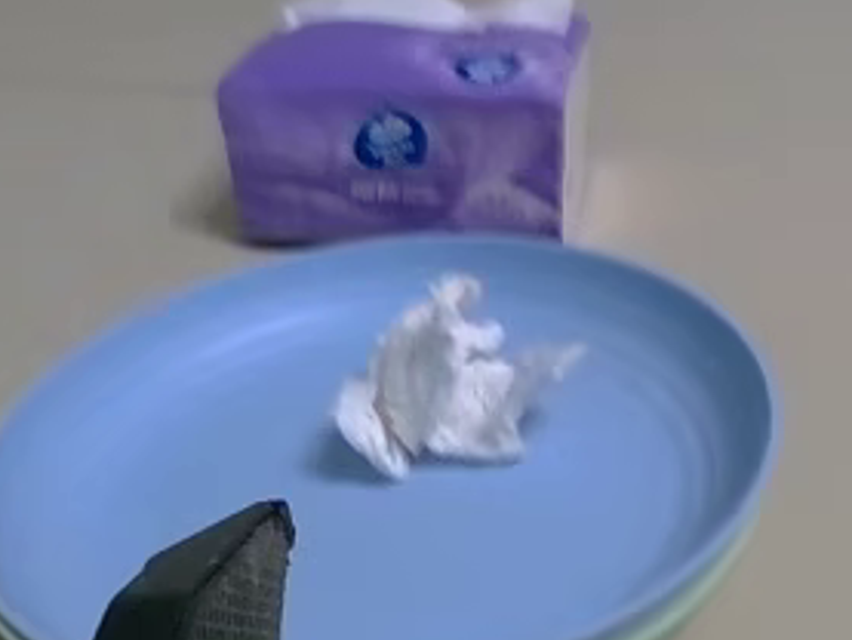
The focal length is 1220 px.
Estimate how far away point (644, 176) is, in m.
0.476
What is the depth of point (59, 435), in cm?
30.7
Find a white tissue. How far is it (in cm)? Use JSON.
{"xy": [444, 395], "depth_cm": 32.7}
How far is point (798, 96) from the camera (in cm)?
53.4
